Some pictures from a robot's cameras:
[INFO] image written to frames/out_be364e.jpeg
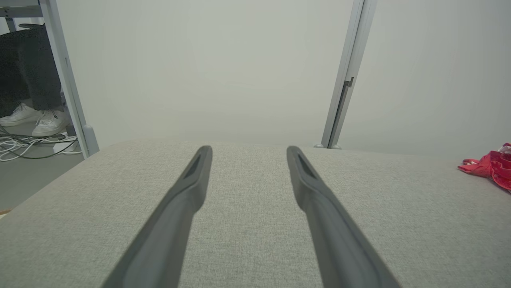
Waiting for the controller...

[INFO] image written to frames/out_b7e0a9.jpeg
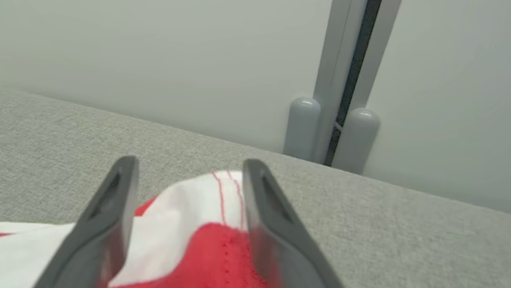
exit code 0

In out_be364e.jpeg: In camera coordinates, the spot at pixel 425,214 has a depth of 11.0 inches.
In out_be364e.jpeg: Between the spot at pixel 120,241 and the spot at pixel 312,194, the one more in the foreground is the spot at pixel 312,194.
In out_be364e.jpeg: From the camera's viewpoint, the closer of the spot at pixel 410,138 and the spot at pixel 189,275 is the spot at pixel 189,275.
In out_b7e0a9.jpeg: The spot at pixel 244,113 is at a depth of 20.2 inches.
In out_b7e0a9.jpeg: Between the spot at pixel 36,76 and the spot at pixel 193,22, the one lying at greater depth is the spot at pixel 36,76.
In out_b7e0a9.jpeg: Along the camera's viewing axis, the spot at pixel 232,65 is 18.5 inches out.
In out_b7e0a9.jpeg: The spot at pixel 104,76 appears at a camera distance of 21.7 inches.
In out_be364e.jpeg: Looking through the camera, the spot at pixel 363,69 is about 25.9 inches away.
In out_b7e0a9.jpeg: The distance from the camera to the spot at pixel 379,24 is 14.3 inches.
